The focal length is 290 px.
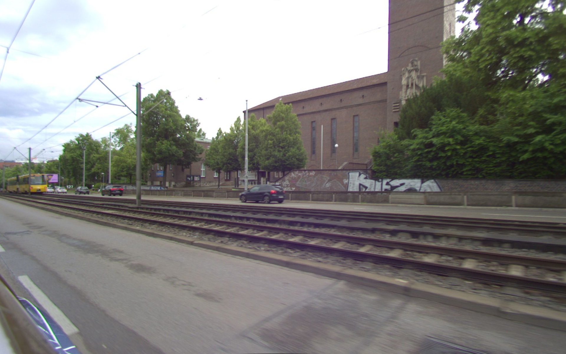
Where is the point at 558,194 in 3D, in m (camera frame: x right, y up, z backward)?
(13.31, -0.84, -13.97)

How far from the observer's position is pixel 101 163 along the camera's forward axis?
2867 inches

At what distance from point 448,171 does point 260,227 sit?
15.3 metres

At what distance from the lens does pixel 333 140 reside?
54053 mm

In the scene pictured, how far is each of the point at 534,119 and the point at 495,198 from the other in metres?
4.81

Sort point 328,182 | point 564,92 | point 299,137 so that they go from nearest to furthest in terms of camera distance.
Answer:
point 564,92 → point 328,182 → point 299,137

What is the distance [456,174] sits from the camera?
18.5m

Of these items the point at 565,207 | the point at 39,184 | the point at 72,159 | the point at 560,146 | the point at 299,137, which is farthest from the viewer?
the point at 72,159

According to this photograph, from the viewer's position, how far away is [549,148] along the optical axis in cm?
1484

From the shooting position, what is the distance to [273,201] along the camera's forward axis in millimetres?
21599

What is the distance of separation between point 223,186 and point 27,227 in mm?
46930

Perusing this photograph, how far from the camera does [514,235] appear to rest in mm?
7226

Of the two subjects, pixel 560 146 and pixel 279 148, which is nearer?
pixel 560 146

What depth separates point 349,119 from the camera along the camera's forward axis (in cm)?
5182

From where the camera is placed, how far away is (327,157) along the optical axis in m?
54.8

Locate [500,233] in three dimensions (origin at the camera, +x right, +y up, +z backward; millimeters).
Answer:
(5708, -1425, -7547)

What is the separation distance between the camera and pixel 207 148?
57259mm

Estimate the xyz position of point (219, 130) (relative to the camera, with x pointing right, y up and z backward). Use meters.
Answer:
(-9.83, 7.35, -48.84)

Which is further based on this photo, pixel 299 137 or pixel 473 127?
pixel 299 137

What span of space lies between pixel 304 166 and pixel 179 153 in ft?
67.8

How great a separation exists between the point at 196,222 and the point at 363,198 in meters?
12.9

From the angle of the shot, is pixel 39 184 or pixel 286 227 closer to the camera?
pixel 286 227

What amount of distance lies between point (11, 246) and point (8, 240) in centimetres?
158
